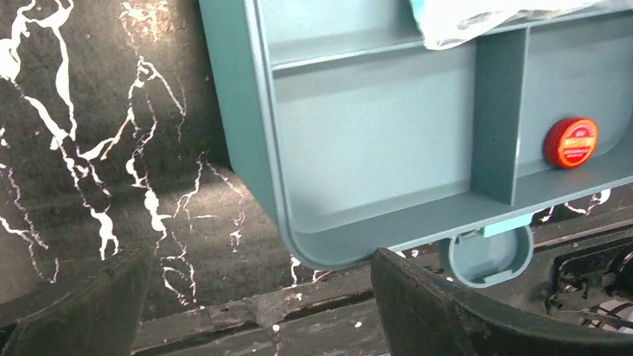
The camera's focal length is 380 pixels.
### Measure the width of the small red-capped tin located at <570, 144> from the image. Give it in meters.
0.027 meters.

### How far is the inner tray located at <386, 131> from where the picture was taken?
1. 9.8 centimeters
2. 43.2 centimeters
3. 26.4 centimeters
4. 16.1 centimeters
4. 16.1 centimeters

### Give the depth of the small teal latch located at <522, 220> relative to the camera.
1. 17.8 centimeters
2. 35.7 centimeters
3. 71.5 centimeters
1. 17.8 centimeters

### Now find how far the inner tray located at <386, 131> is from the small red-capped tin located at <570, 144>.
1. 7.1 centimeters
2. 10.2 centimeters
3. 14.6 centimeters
2. 10.2 centimeters

